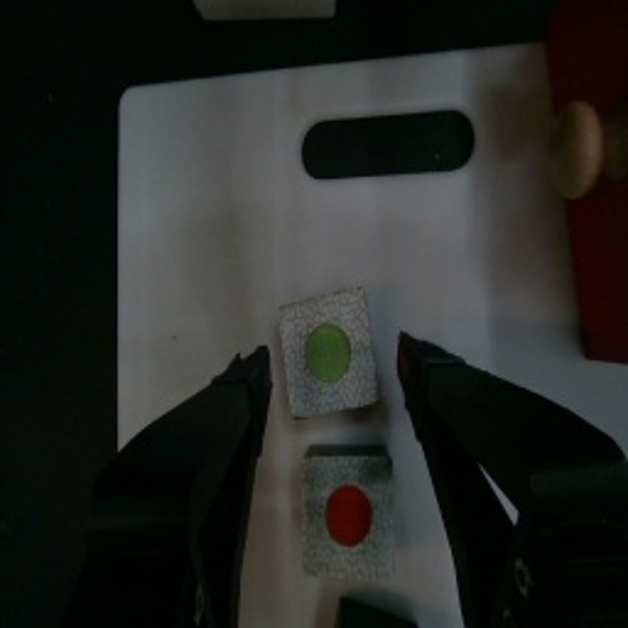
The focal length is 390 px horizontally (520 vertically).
I'd like the distance from the camera to the spot at pixel (310, 168). Answer: 18.3 centimetres
Are the camera and the spot at pixel (396, 418) separated by more than 8 centimetres? Write 1 for yes and 0 for no. Answer: 1
I need to know which is nearer the camera, the spot at pixel (170, 116) or the spot at pixel (609, 398). Answer: the spot at pixel (609, 398)
Please report the distance between the lens and the spot at pixel (413, 195). Answer: 17.6 centimetres
In this picture, how far from the camera is the spot at pixel (398, 55)? Answer: 18.1 centimetres
depth of the spot at pixel (180, 266) Answer: 18.6 centimetres
Quick check: how far is the spot at pixel (413, 195) from the spot at pixel (180, 266)? Answer: 11.3 centimetres
